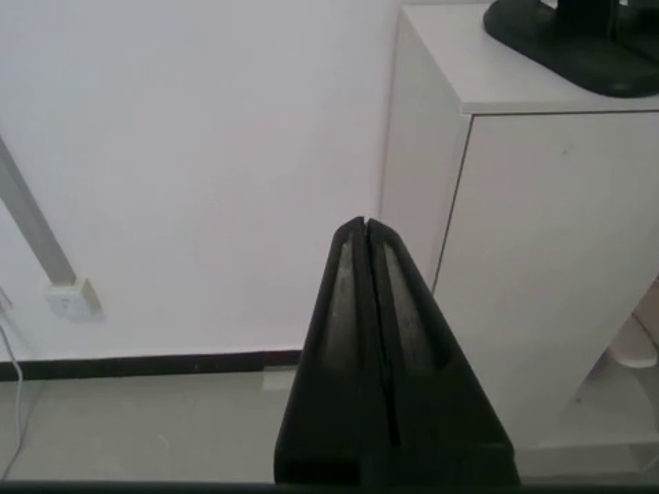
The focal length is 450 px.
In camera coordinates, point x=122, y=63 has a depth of 64.0 centimeters.
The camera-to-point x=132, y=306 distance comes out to 97.4 centimeters.
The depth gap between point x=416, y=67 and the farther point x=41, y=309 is 44.6 centimeters.
